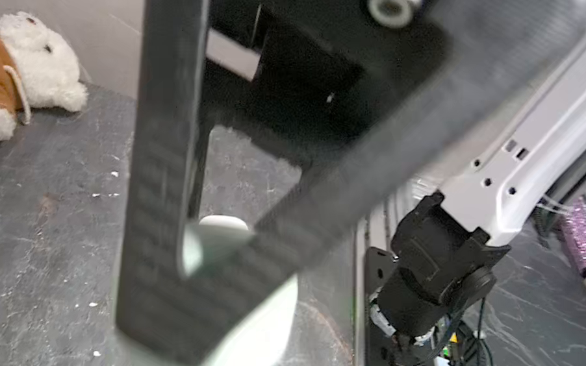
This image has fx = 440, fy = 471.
Depth of pixel (457, 133) from the viewer in centimeters? 6.9
So how much further back is pixel (470, 363) than pixel (154, 338), then in centimeters? 43.1
Okay, how far behind pixel (171, 216) does pixel (14, 237) sit in centimeters? 33.8
Pick the nearer of pixel (83, 222) and pixel (95, 127). pixel (83, 222)
How far does pixel (470, 363) sit from pixel (83, 222) in centimeters? 45.0
